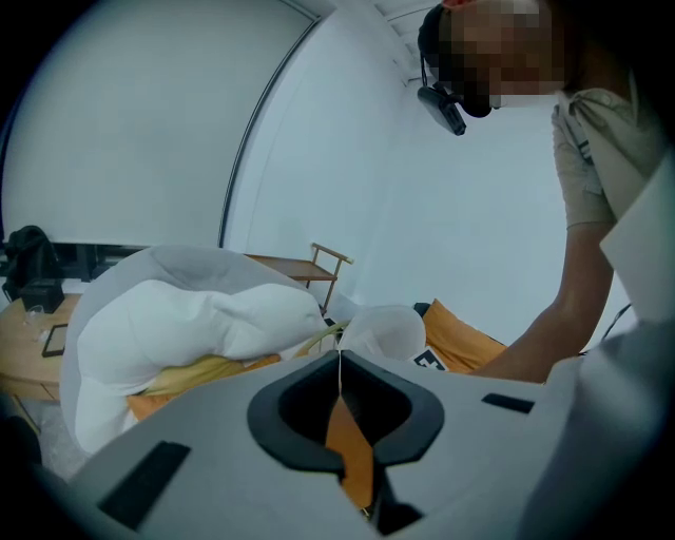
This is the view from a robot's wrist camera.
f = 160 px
Estimate the true distance between the spot at pixel <391, 249> and the spot at pixel <455, 365>. [centimeters] Answer in a sentence. My estimate is 93.4 centimeters.
How far is the spot at pixel <364, 205> from where the picture was taken, in centimeters? Tell me briefly. 125.1 centimeters.
Which is farther from the spot the photo was taken from, the spot at pixel <294, 275> or the spot at pixel <391, 249>? Tell me briefly. Farther: the spot at pixel <391, 249>
